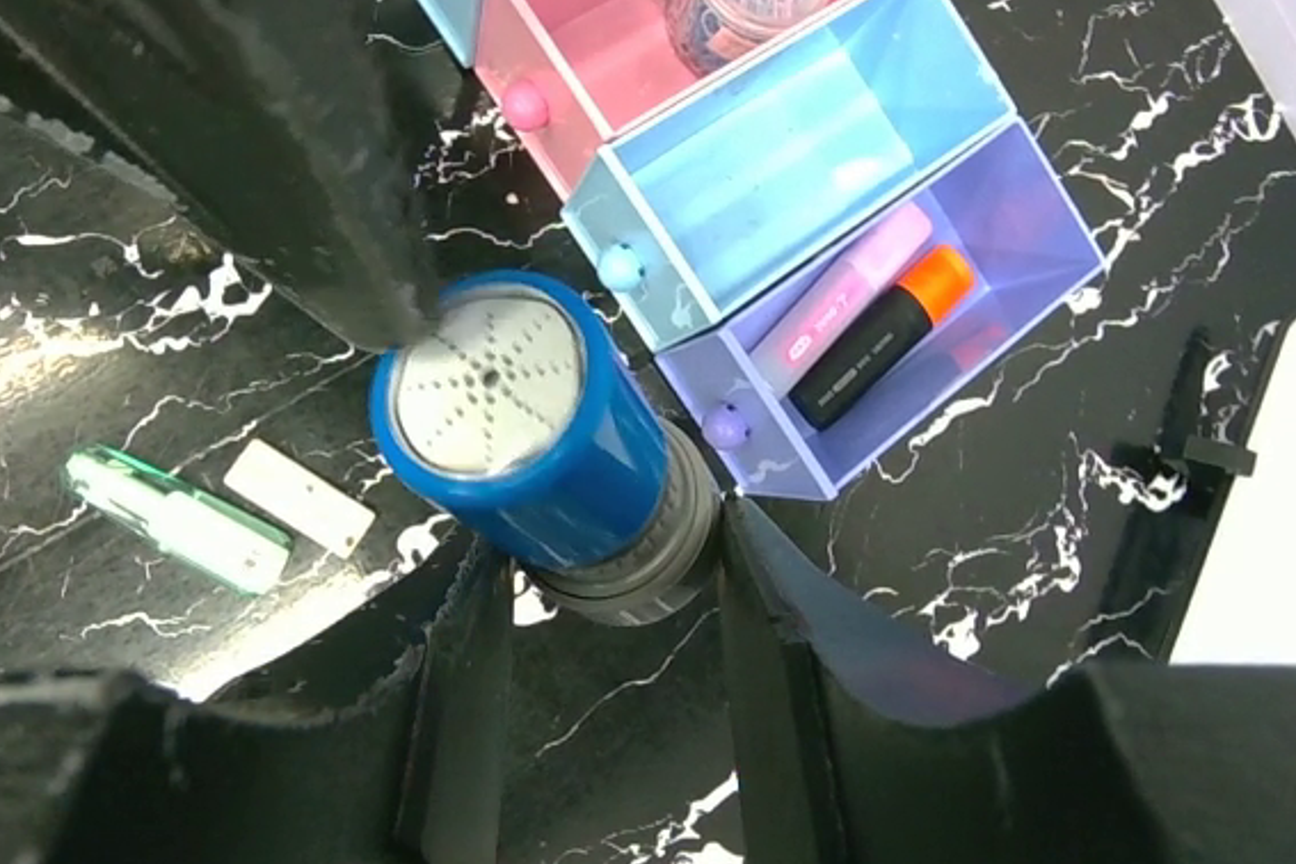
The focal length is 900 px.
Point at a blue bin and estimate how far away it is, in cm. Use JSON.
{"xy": [705, 206], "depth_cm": 40.0}
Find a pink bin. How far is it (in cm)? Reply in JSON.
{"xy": [568, 12], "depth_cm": 38.5}
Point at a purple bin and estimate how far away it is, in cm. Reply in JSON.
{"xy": [1000, 206], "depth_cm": 40.1}
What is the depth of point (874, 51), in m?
0.41
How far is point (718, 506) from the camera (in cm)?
14.1
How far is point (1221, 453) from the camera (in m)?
0.43
